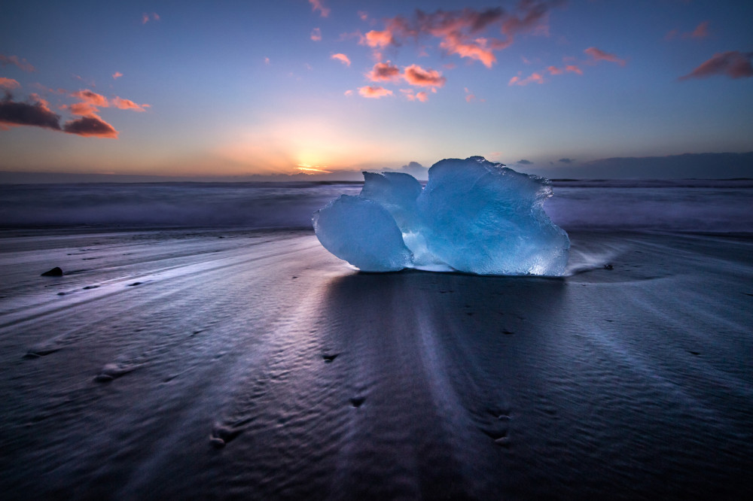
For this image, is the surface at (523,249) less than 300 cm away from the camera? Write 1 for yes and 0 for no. 1
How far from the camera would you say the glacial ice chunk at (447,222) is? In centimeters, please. 136.6 cm
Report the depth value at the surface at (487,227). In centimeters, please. 132.8 cm
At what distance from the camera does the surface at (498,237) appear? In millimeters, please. 1312 mm
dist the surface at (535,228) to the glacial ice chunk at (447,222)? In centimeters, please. 28.1 cm
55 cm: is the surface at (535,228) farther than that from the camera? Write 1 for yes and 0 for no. 1
